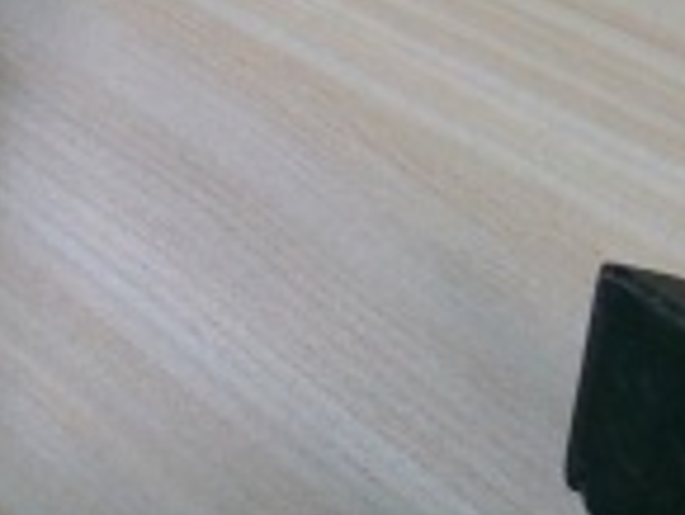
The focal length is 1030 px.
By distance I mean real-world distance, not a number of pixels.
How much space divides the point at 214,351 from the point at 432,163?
4.4 centimetres

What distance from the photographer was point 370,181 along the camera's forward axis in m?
0.155

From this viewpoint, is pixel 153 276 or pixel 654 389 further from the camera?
pixel 153 276

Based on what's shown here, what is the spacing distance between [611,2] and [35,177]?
96mm

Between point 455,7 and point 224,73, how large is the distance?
0.129 feet

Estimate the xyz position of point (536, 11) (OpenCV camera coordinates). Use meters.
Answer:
(0.029, -0.039, 0.175)

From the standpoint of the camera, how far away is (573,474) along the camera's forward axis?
11.4 centimetres

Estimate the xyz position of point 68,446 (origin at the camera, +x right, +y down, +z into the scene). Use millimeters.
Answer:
(-35, 25, 129)

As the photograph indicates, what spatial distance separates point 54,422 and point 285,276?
3.8 centimetres

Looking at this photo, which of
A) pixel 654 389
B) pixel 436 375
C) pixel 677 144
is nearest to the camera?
pixel 654 389

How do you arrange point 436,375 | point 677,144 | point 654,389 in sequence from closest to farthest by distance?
point 654,389
point 436,375
point 677,144

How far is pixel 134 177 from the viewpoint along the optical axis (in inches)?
5.89

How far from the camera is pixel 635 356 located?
9.5 centimetres

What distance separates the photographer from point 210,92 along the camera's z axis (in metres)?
0.159

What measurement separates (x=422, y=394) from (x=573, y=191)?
0.040 metres

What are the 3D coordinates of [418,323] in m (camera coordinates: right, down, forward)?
(0.009, 0.009, 0.145)

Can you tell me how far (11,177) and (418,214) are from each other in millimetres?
59

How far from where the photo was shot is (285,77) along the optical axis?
0.531 ft

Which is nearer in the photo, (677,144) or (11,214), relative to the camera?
(11,214)

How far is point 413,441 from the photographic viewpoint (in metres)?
0.137

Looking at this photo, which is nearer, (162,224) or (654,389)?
(654,389)

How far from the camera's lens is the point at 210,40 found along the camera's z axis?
0.164 meters

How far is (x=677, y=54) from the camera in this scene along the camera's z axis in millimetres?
174
